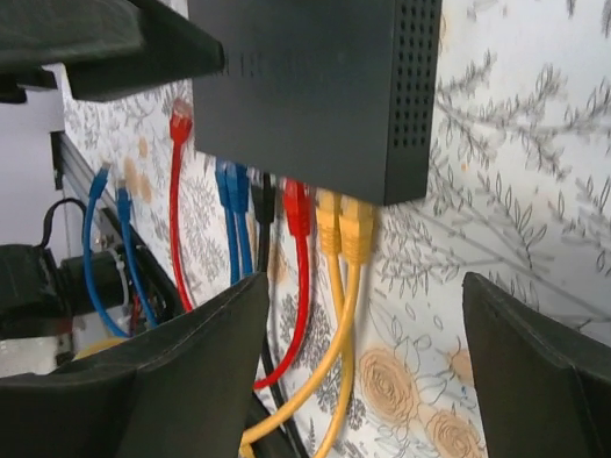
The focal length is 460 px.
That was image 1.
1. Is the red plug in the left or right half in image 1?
left
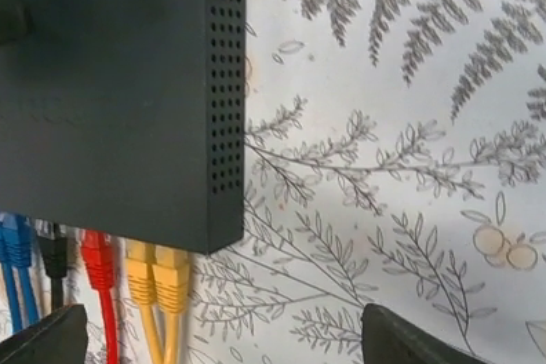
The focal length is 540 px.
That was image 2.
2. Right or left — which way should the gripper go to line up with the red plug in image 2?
left
